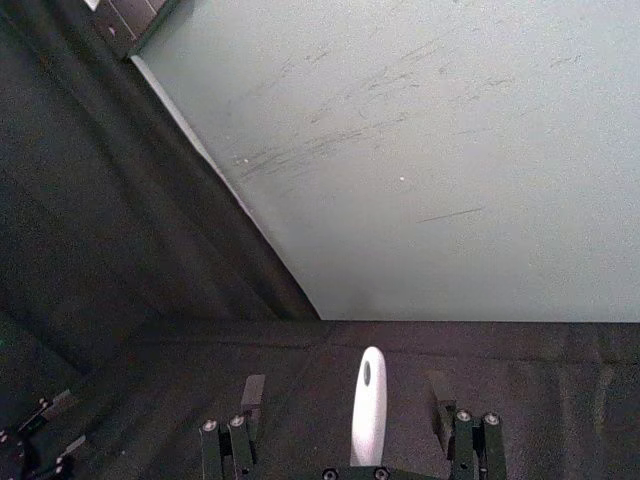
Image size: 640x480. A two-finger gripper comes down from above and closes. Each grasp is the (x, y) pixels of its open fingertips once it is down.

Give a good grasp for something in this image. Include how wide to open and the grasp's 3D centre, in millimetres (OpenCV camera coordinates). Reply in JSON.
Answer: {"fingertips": [[345, 410], [427, 439]], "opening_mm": 42, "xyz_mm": [26, 76, 162]}

